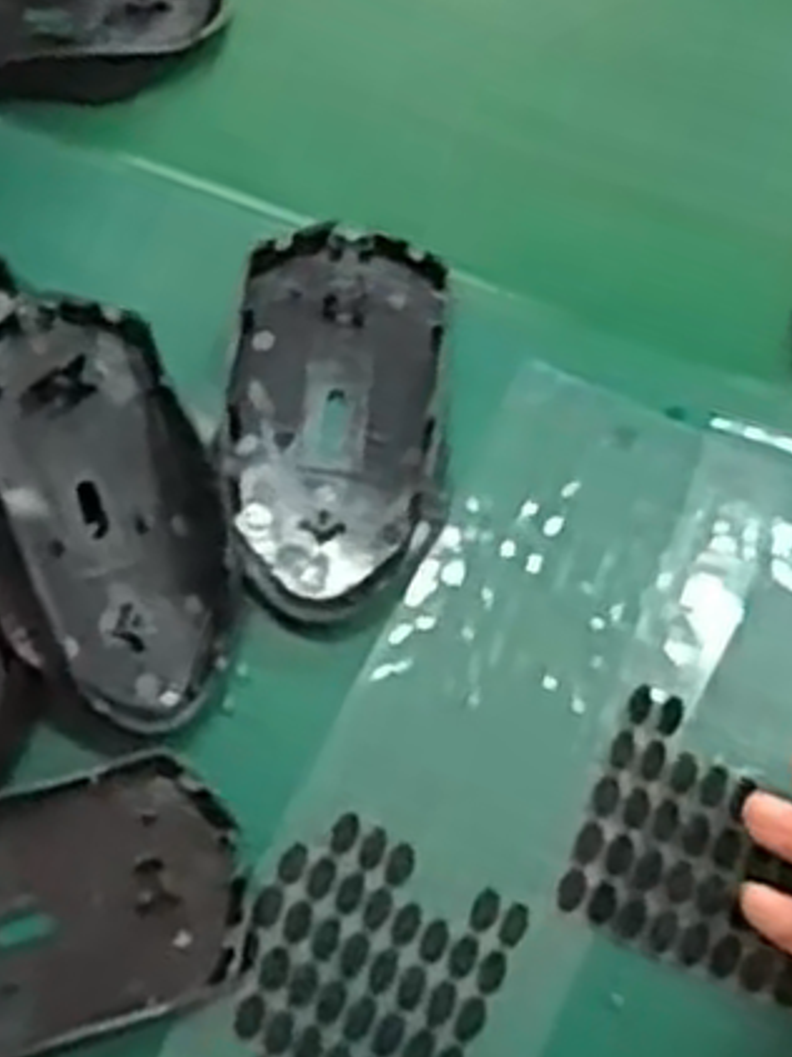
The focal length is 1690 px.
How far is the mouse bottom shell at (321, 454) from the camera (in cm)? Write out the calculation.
Endpoints: (342, 226), (321, 632)
True span ≈ 11.5 cm
Span in the image = √((342 − 321)² + (632 − 226)²) = 407 px
Distance from the camera = focal length × true span ÷ span in the image = 1690 × 11.5 ÷ 407 = 47.8 cm
